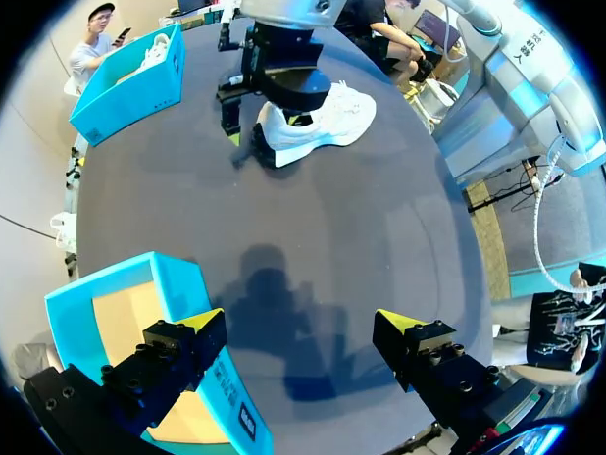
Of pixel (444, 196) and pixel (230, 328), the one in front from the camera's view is pixel (230, 328).
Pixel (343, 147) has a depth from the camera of 0.408 metres.
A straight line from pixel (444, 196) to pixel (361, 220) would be 0.261 metres long.
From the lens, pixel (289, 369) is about 0.287 metres away.
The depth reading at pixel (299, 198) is 0.364 metres.
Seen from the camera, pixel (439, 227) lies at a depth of 0.401 metres.
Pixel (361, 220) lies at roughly 0.372 metres from the camera.
